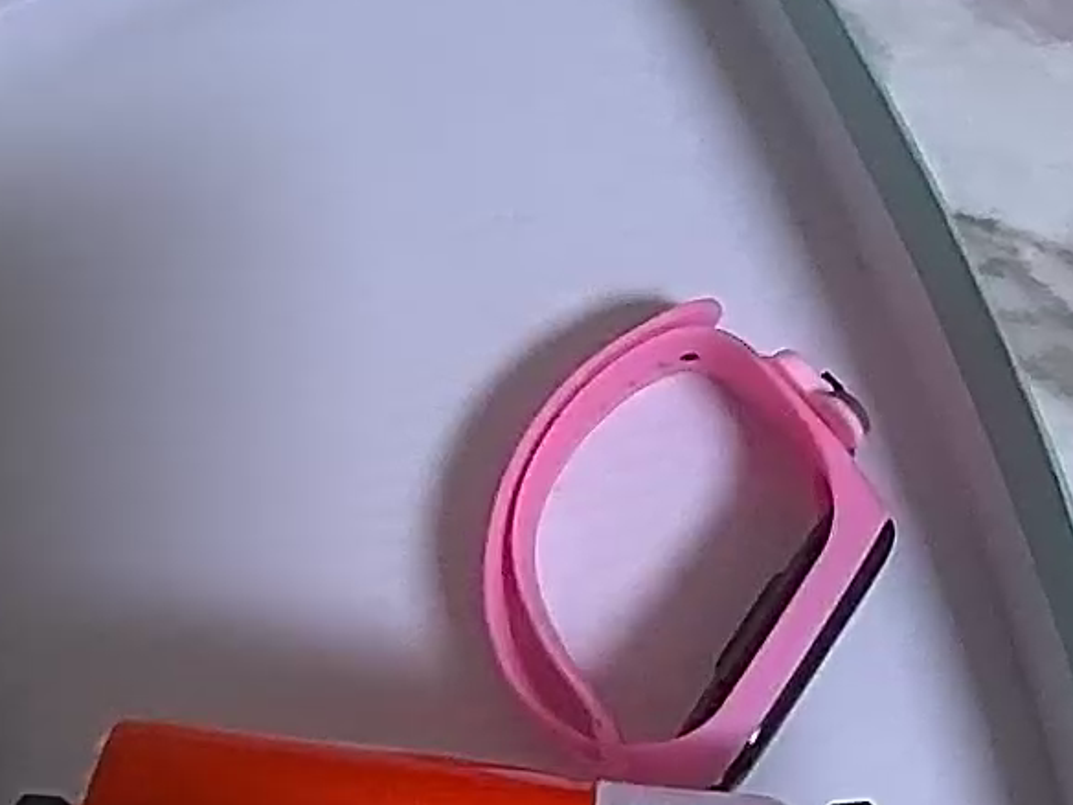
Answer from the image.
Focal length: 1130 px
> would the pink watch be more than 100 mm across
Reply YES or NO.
NO
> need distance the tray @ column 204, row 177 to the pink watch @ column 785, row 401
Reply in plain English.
102 mm or so.
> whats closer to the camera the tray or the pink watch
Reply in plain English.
The closer one is the pink watch.
